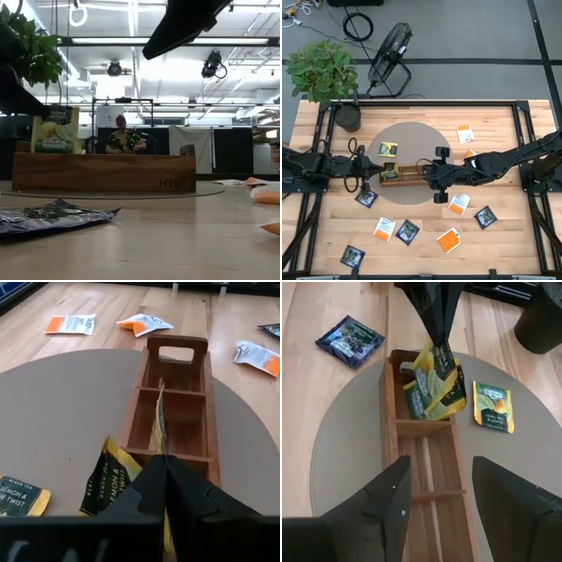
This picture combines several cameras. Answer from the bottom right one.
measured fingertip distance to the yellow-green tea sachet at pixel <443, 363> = 16.1 centimetres
